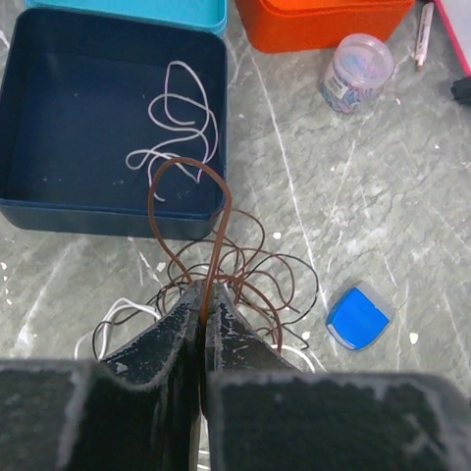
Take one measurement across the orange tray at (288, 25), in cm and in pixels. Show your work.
True size ≈ 17.3 cm
Edge pixels: (244, 26), (396, 26)
Size in pixels = 396 - 244 = 152 px
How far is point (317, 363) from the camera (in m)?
0.371
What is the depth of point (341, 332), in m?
0.366
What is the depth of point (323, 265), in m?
0.400
